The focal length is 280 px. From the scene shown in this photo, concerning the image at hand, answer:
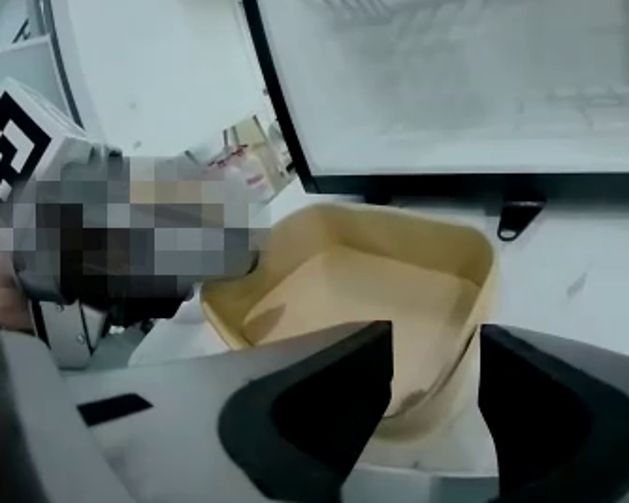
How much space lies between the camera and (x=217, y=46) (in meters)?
2.972

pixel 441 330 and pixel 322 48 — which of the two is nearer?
pixel 441 330

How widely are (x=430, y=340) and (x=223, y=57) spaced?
12.784 ft

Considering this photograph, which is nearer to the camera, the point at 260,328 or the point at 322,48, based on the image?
the point at 260,328

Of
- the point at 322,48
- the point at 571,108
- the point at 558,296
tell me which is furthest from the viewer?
the point at 322,48

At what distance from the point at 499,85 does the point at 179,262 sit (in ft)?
1.229

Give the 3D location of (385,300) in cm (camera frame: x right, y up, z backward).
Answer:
(4.2, -3.1, -17.6)

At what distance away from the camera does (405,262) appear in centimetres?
18.4

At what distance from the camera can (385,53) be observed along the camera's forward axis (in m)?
0.312

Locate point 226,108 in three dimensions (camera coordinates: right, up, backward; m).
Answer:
(-1.106, 1.578, -3.212)

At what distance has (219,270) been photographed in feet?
0.606

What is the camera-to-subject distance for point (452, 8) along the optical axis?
0.787 ft

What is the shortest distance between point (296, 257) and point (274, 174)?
9.578 ft

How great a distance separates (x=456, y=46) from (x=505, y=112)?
0.134 m

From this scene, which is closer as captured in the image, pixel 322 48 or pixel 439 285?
pixel 439 285

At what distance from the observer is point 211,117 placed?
302.6 centimetres

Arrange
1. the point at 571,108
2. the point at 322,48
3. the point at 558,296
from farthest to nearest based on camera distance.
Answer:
the point at 322,48 > the point at 571,108 > the point at 558,296

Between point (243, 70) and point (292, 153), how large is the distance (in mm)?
3894

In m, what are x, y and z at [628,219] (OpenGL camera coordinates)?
(0.212, 0.011, -0.118)

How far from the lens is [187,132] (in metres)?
2.766

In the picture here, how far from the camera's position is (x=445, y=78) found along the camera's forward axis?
301mm

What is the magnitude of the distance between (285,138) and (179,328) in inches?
7.96

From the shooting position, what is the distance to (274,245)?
228 mm
